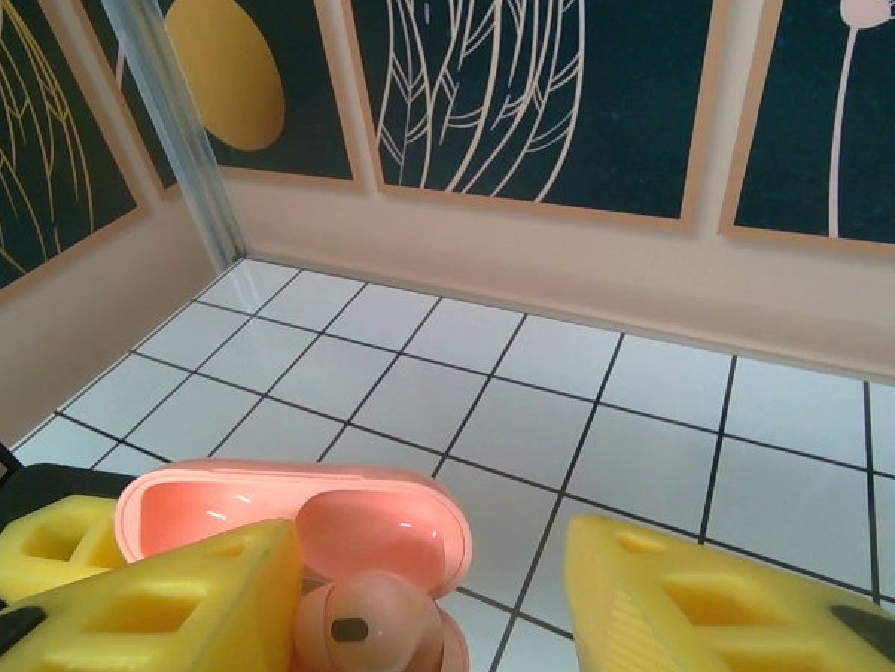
depth of the earbud located at (x=370, y=626)
Answer in mm. Digits only. 82
sideways and vertical correction to aim the gripper at the lid located at (x=364, y=517) (mm)? left 11, then up 2
Which way is the earbud located at (x=370, y=626) from the fingertips, left or right, and how far (mm)? left 9
Let me know the depth of the lid located at (x=364, y=517). Answer in mm. Digits only. 97
